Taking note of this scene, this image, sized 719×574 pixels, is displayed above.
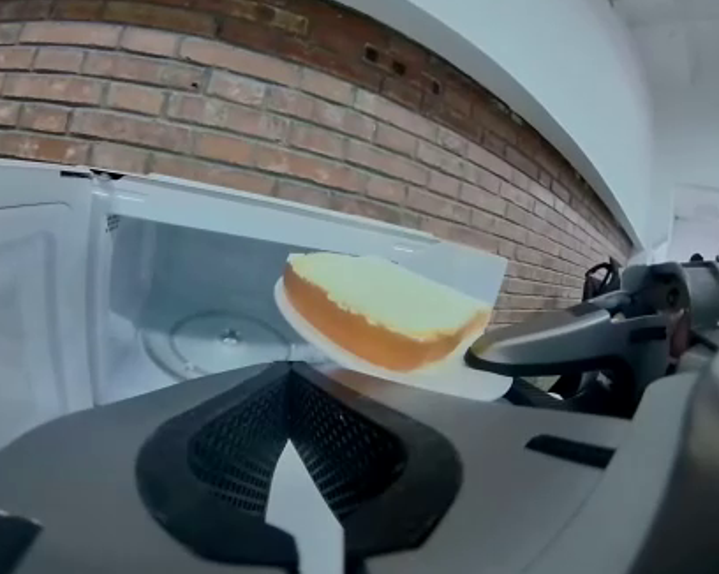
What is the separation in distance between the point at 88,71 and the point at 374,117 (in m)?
0.588

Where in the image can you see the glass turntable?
(221, 340)

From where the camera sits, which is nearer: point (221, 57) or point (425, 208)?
point (221, 57)

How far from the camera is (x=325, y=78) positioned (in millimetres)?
429

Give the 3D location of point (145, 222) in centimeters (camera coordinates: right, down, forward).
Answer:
(-31.2, -8.5, 30.1)

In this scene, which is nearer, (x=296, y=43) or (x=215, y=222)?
(x=215, y=222)

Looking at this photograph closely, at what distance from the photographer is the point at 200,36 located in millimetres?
285

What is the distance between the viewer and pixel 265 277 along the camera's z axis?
1.565ft

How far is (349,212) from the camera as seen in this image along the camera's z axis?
21.89 inches

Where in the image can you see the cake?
(381, 309)

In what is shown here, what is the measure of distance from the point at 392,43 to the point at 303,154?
0.357 meters

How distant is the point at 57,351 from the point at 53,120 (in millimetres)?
469

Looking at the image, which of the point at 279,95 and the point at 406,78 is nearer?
the point at 279,95

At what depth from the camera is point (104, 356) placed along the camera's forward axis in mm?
181

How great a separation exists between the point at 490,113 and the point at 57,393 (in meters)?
1.021

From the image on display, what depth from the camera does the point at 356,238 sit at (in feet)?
0.811

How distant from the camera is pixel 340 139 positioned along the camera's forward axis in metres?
0.491

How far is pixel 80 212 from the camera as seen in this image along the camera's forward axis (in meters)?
0.110

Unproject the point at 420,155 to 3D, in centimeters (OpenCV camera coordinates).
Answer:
(15.8, -30.5, 60.0)
